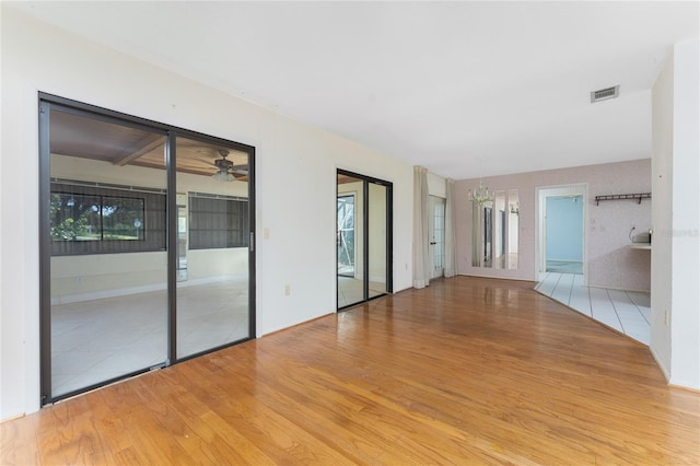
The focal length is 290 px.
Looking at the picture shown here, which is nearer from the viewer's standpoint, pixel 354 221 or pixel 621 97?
pixel 621 97

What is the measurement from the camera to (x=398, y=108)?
3.25 m

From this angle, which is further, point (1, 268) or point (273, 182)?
point (273, 182)

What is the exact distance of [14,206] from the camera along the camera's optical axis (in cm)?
182

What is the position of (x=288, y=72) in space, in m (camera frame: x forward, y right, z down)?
(2.51, -0.53, -1.38)

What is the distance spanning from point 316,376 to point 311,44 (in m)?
2.56

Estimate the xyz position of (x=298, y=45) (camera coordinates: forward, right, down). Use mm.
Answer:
(2127, -380, -1372)

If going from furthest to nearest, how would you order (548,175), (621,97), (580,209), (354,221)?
1. (580,209)
2. (548,175)
3. (354,221)
4. (621,97)

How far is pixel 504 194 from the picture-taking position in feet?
23.3

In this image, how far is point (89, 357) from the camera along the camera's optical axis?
2.60 m

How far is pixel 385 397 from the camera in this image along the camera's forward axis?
2.05 meters

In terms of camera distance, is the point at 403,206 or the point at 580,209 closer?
the point at 403,206

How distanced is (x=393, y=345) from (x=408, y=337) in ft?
1.01

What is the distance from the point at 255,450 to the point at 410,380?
1.24 metres

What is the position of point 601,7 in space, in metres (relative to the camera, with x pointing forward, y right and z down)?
(1.76, 1.52, -1.37)

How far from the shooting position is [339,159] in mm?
4285

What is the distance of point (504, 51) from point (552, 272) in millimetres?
7624

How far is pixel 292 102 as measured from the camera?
309 cm

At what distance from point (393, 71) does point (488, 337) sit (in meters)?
2.89

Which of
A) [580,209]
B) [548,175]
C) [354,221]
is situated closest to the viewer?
[354,221]

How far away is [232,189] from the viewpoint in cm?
325

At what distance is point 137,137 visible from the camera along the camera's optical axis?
2.64 meters

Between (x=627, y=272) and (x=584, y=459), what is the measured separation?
6042 mm
